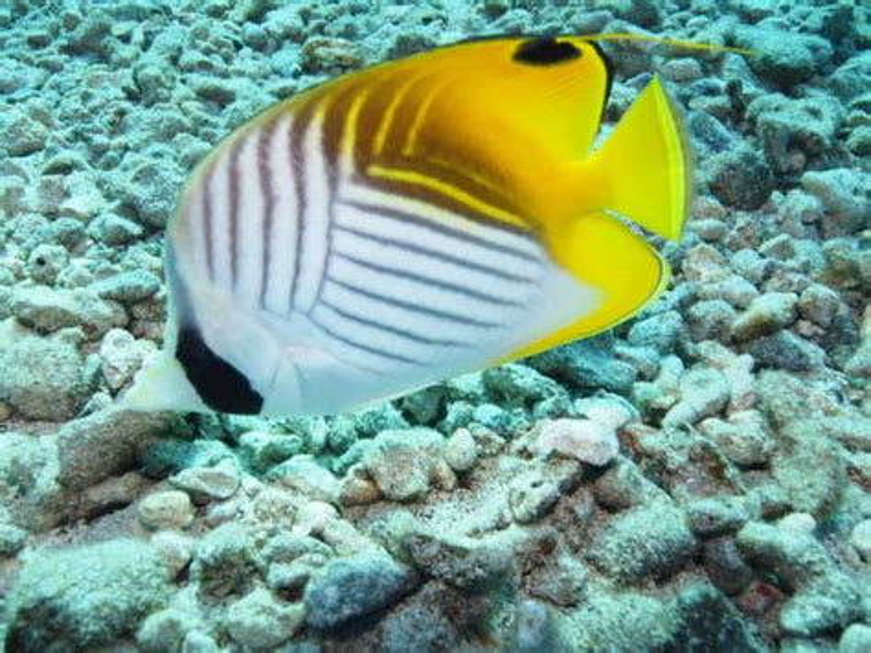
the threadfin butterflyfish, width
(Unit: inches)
3.0
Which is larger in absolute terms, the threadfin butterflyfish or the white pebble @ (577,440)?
threadfin butterflyfish
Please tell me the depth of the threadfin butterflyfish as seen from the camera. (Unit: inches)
10.8
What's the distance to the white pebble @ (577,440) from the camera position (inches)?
16.2
